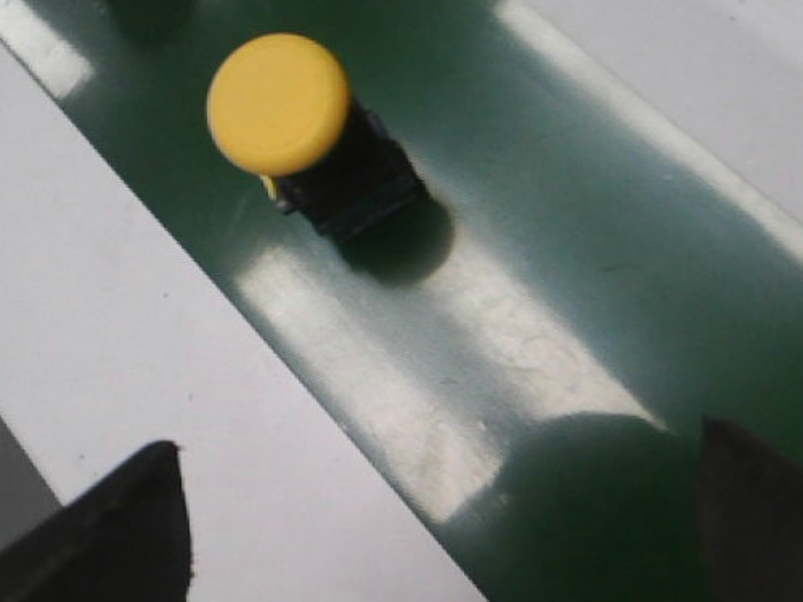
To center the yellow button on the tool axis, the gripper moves 4 cm left and 5 cm up.
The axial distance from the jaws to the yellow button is 9 cm.
